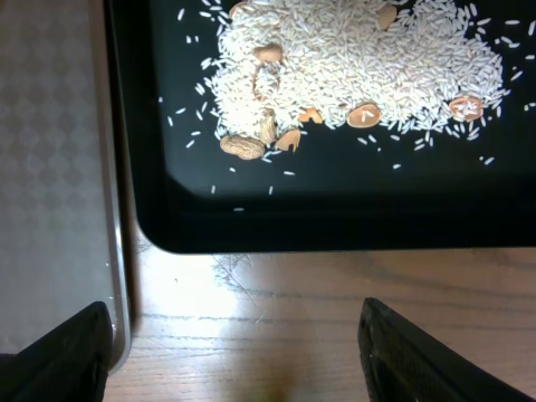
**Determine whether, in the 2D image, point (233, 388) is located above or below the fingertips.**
In the 2D image, point (233, 388) is below the fingertips.

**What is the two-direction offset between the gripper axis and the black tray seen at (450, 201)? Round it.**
You'd move 14 cm right and 3 cm down.

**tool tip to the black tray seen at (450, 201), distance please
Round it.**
Estimated at 20 cm.

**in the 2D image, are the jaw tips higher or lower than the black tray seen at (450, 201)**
In the 2D image, the jaw tips appear lower than the black tray seen at (450, 201).

